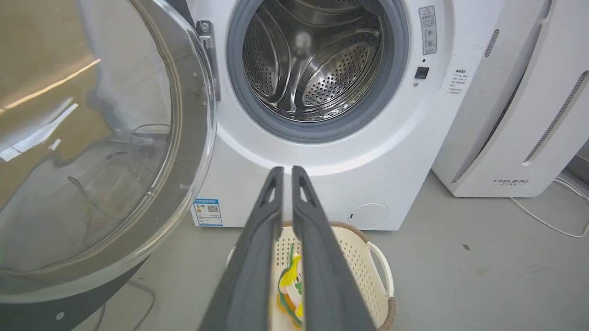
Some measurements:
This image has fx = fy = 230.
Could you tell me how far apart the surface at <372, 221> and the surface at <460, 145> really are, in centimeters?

48.4 cm

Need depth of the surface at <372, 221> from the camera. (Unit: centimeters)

65.1 cm

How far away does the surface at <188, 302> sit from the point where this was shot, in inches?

20.1 in

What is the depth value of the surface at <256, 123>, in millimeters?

496 mm

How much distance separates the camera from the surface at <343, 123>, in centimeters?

50.2 cm

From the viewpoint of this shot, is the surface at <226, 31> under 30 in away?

yes

